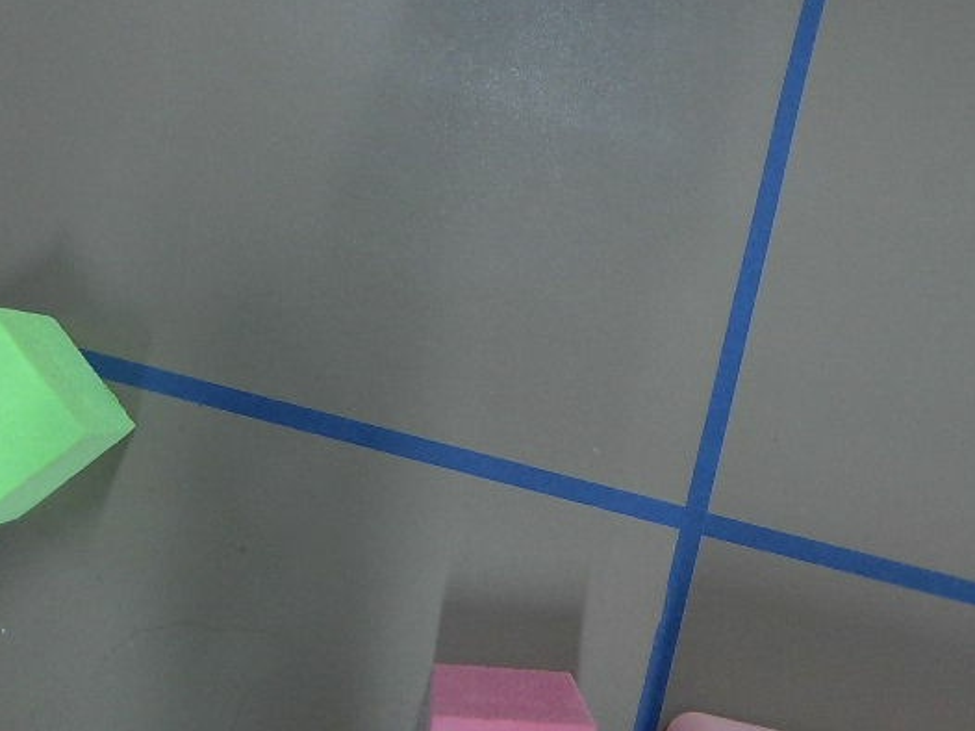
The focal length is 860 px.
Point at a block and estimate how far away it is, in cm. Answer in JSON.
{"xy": [475, 700], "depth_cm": 32.5}
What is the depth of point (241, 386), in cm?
37.1
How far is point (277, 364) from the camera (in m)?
0.373
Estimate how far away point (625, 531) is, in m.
0.375
